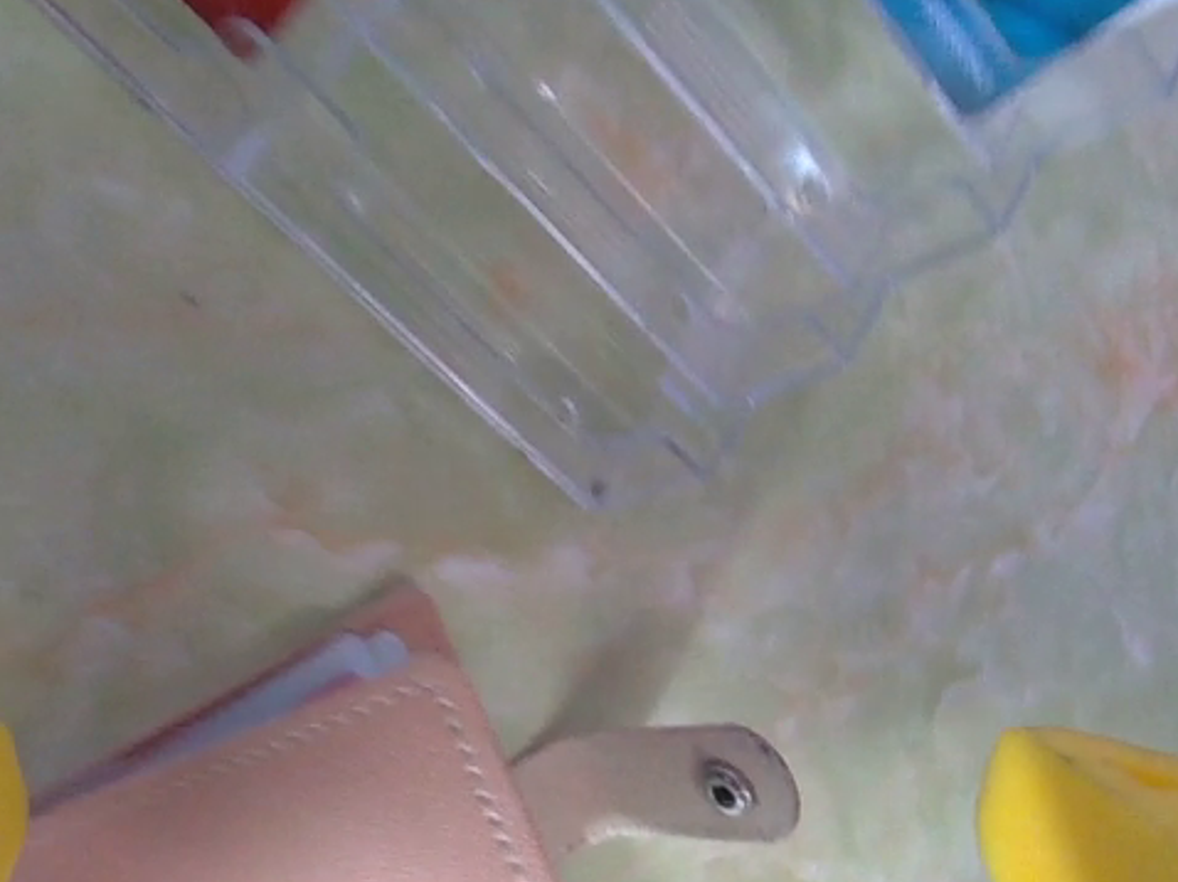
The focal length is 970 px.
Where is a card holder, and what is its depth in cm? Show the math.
Pixel: (348, 853)
Endpoints: (80, 794), (792, 794)
Apparent span = 792 - 80 = 712 px
Real span ~ 11.1 cm
Distance from the camera = focal length * real span / apparent span = 970 * 11.1 / 712 = 15.1 cm
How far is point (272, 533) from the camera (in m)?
0.17
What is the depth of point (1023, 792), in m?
0.08
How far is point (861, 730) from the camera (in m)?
0.24
